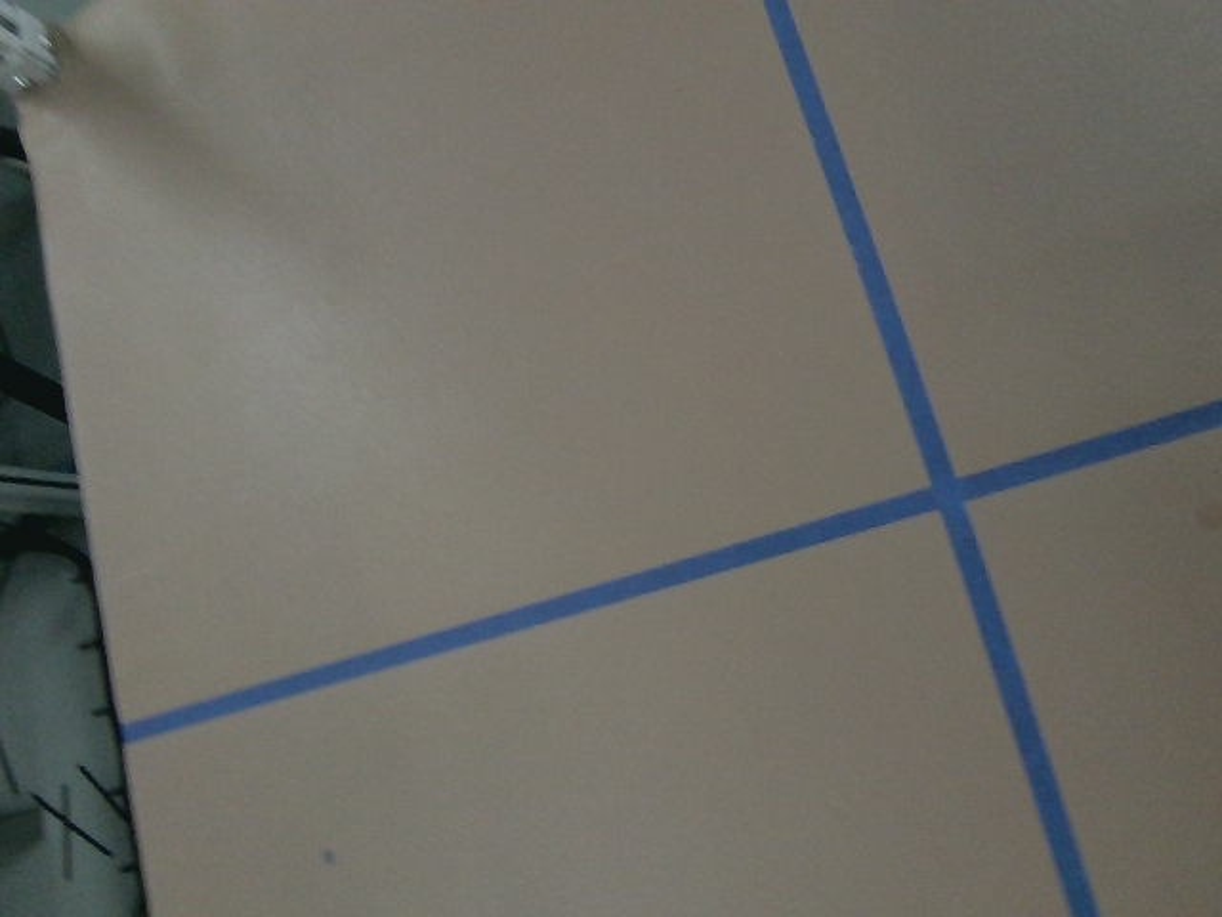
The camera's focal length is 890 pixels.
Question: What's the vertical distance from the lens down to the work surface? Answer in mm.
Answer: 371 mm

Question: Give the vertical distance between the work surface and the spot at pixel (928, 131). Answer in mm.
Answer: 0 mm

